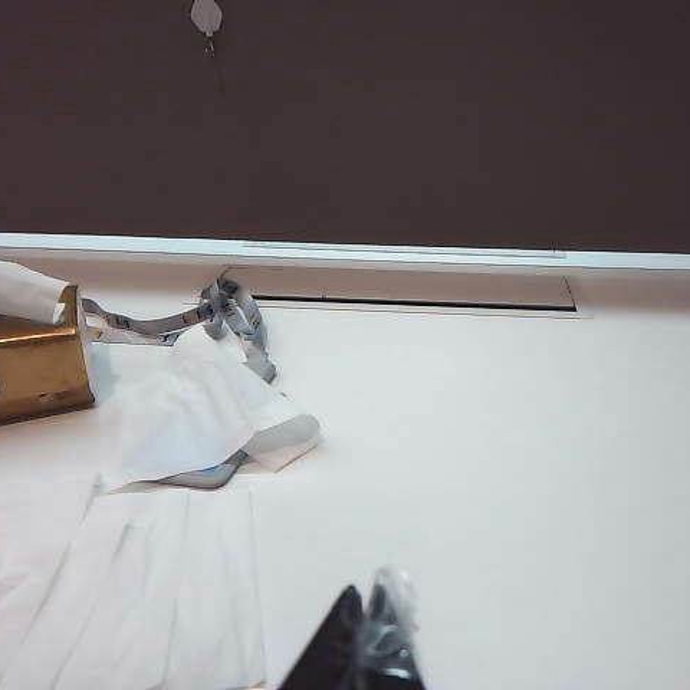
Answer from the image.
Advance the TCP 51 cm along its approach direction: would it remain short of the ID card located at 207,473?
no
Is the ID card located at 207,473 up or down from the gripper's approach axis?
down
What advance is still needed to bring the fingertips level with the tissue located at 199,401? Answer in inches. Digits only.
11.5
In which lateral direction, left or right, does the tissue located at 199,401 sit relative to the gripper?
left
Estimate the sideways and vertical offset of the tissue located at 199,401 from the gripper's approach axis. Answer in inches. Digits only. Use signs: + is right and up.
[-6.0, -7.2]
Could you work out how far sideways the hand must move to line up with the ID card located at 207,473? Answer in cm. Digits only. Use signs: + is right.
-12.8
